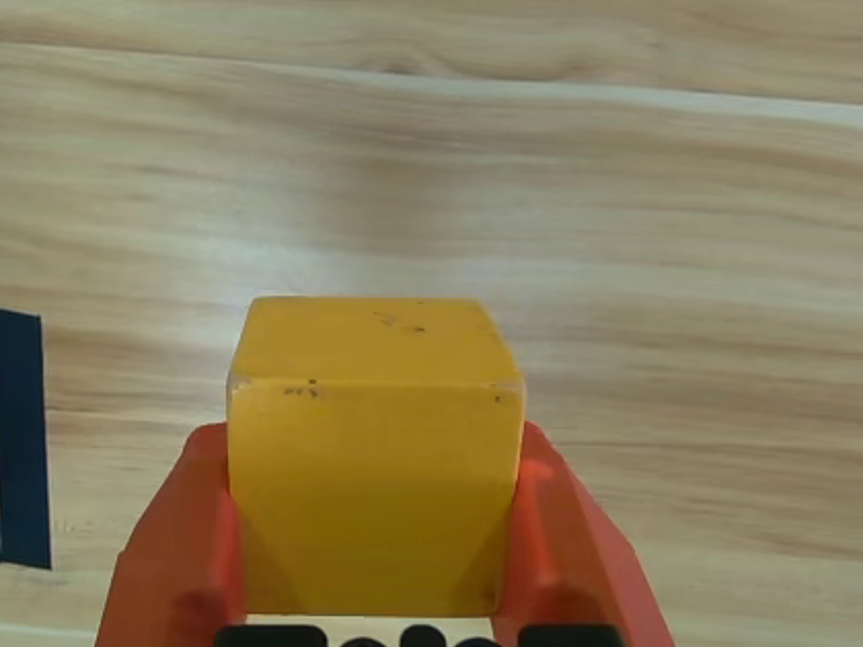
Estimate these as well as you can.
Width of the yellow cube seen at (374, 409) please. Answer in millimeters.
roughly 41 mm
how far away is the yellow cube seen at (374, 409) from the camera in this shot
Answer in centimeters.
roughly 11.1 cm
